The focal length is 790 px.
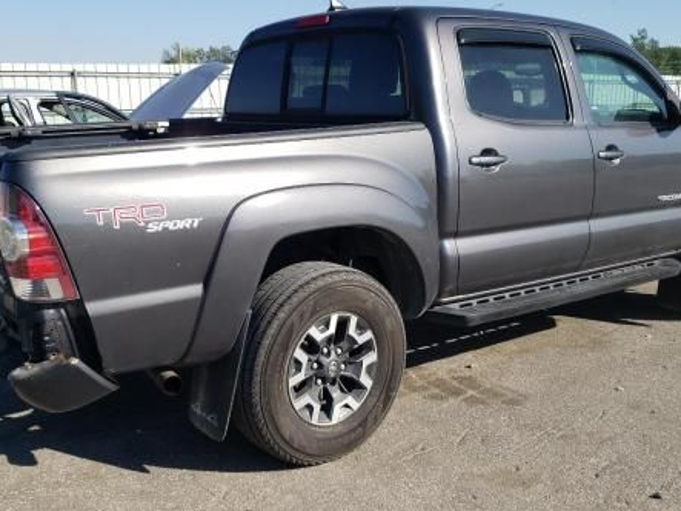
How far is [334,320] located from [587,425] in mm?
1418

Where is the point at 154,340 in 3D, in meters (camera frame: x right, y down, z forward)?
(-0.71, 0.33, 2.99)

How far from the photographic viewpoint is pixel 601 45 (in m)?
4.81

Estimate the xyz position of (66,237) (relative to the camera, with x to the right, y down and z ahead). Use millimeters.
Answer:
(-957, -62, 2718)

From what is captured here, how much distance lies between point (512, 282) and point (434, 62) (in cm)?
126

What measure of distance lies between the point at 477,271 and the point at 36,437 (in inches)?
91.4

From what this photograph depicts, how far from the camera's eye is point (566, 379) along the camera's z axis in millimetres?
4477

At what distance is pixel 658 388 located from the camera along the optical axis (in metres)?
4.35

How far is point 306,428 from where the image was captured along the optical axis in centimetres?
337

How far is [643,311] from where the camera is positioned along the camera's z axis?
5.93m

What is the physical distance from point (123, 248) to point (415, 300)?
1569 millimetres

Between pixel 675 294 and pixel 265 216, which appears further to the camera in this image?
pixel 675 294

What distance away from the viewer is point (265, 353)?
3175 mm

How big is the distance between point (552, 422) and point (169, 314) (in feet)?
6.60

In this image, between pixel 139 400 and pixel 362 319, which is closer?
pixel 362 319

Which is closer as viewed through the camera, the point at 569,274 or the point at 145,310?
the point at 145,310

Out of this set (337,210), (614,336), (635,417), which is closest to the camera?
(337,210)

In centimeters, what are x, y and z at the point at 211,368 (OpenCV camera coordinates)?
(-54, 47, 326)

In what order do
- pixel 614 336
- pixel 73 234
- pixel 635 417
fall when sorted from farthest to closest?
pixel 614 336 → pixel 635 417 → pixel 73 234

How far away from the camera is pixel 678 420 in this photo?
393cm

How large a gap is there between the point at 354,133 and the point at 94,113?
628 centimetres

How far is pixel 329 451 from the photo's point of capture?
344 centimetres

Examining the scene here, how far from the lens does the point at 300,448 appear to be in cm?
335
